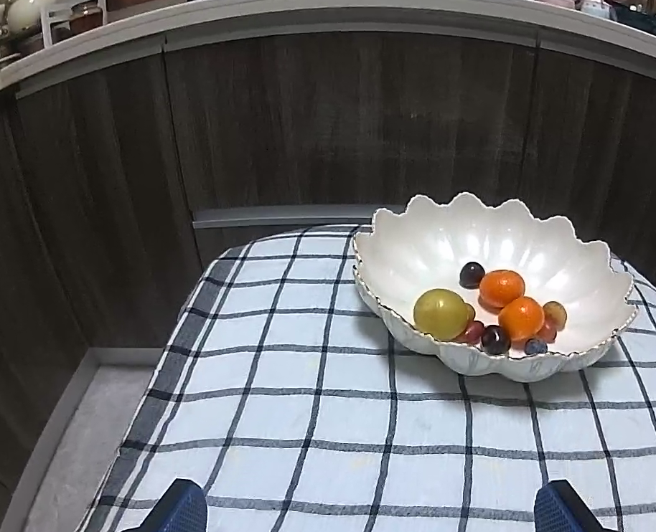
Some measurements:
The surface at 54,75 is how far from the camera, in centimeters? -> About 65.9 centimeters
From this vantage point, how far off is the surface at 82,234, in centimeters? -> About 84.6 centimeters
how far apart the surface at 274,450 and the surface at 130,51
Measure in centimeters. -> About 68.7 centimeters
I'd like to know the distance between the surface at 82,234 and the surface at 635,224. Measure in centimeters. -> About 112.2 centimeters
For this image, determine the depth of the surface at 372,250. Measure in centimeters. -> About 45.3 centimeters
